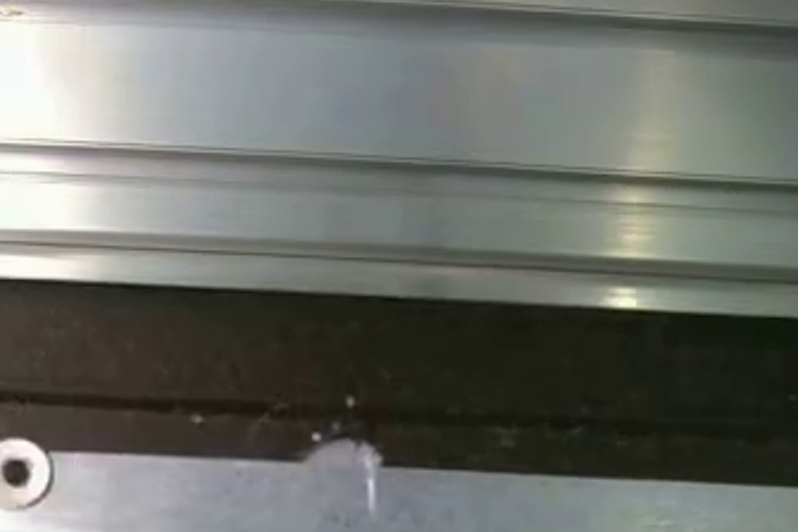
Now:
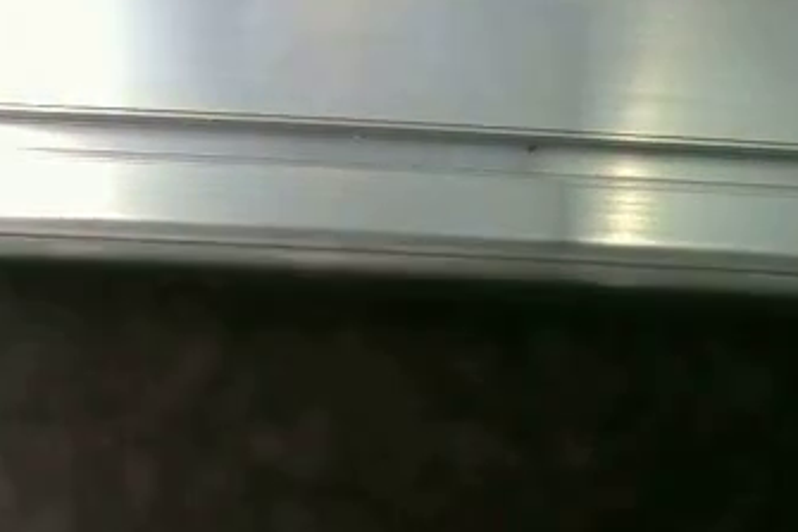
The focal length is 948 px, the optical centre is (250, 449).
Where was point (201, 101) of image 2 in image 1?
[492, 156]
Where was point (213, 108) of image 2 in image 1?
[502, 161]
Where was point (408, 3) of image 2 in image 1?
[654, 80]
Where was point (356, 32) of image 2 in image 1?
[613, 102]
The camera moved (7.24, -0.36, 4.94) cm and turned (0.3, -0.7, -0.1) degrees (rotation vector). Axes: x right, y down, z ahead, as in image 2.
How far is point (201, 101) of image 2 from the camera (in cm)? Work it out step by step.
Match in image 1: (492, 156)
Lens distortion: small
With the camera's turn undone = (492, 156) rotated by (-0.3, 0.7, 0.1) degrees = (504, 161)
Disparity in x = 504 - 201 = 303 px
Pixels from centre = 504 - 250 = 254 px
Depth = (focal length · move right - pixels from centre · move ahead) / disparity = (948 · 7.24 - 254 · 4.94) / 303 = (6863.52 - 1254.76) / 303 = 5608.76 / 303 = 18.5 cm
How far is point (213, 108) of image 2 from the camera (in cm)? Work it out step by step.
Match in image 1: (502, 161)
Lens distortion: small
With the camera's turn undone = (502, 161) rotated by (-0.3, 0.7, 0.1) degrees = (515, 166)
Disparity in x = 515 - 213 = 302 px
Pixels from centre = 515 - 250 = 265 px
Depth = (focal length · move right - pixels from centre · move ahead) / disparity = (948 · 7.24 - 265 · 4.94) / 302 = (6863.52 - 1309.1) / 302 = 5554.42 / 302 = 18.4 cm
